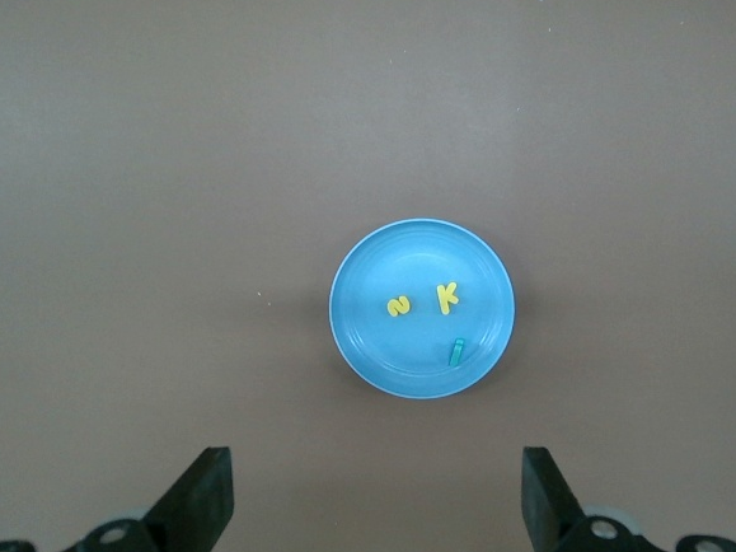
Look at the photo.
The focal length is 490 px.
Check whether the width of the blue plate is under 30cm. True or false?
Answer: True
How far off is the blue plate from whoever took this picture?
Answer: It's roughly 55.5cm from the lens.
